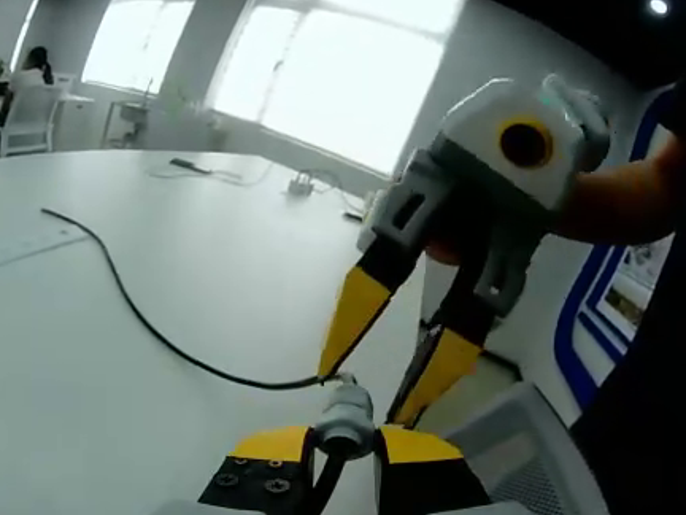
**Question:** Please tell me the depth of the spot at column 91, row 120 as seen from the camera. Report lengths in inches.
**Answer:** Approx. 97.1in.

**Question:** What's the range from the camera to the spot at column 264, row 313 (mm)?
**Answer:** Approx. 496mm.

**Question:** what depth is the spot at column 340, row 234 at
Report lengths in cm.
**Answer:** Approx. 108.1cm.

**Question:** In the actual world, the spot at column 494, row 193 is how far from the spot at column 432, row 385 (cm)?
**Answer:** Approx. 10.8cm.

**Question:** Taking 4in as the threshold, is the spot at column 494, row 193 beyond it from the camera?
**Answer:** Yes.

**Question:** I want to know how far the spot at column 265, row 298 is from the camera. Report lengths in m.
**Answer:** Approx. 0.543m.

